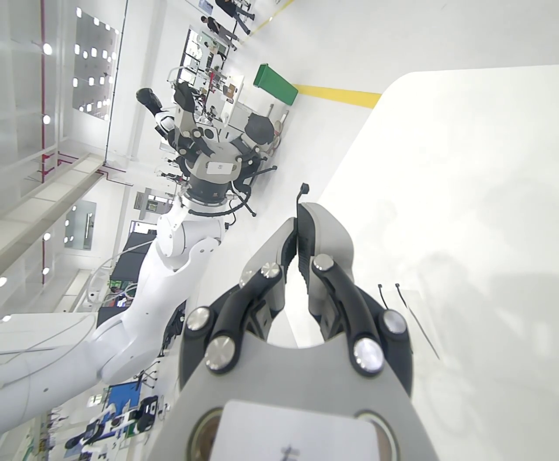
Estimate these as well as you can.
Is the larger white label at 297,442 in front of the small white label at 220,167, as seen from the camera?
Yes.
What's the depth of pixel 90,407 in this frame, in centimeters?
Approximately 397.4 centimetres.
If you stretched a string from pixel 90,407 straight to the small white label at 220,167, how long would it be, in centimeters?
Approximately 687.3 centimetres.
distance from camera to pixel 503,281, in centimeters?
Approximately 21.5 centimetres.
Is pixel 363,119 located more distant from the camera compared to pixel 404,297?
Yes.
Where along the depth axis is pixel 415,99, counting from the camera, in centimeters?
Approximately 35.8 centimetres.
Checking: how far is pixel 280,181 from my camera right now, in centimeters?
Approximately 218.5 centimetres.
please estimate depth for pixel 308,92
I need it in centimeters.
Approximately 217.0 centimetres.
